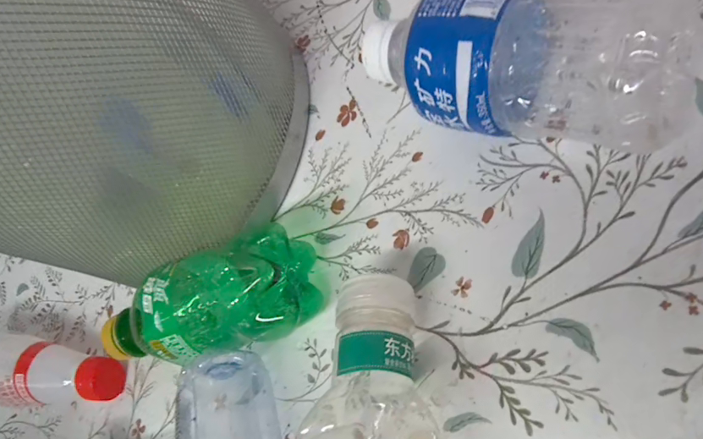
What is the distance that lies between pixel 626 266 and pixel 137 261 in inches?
11.39

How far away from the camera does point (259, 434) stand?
0.33 metres

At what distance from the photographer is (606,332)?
0.24 metres

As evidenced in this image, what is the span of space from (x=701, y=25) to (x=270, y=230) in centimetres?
23.2

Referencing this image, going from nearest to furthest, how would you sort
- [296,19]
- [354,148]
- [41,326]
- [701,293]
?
[701,293] → [354,148] → [296,19] → [41,326]

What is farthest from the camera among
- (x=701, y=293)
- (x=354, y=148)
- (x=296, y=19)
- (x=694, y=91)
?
(x=296, y=19)

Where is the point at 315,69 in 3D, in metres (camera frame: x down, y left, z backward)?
(-0.094, 0.023, -0.422)

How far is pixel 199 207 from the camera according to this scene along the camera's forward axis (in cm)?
35.7

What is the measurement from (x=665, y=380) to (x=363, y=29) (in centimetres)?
28.6

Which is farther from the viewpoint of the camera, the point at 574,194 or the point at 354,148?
the point at 354,148

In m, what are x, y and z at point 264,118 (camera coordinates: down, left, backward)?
(-0.055, 0.052, -0.370)

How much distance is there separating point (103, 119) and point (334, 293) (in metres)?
0.15

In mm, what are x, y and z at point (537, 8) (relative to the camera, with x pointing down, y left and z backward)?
(-80, -79, -247)

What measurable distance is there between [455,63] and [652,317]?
0.14m

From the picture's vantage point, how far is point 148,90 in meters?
0.31

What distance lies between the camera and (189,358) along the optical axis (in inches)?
13.32

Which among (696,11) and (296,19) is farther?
(296,19)

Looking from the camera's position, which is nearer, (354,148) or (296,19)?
(354,148)

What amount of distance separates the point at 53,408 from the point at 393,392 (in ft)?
1.19

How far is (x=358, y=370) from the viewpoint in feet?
0.84

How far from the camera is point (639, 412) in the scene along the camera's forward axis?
0.22 m

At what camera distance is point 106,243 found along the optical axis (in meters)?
0.35

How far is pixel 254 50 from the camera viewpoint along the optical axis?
0.37m
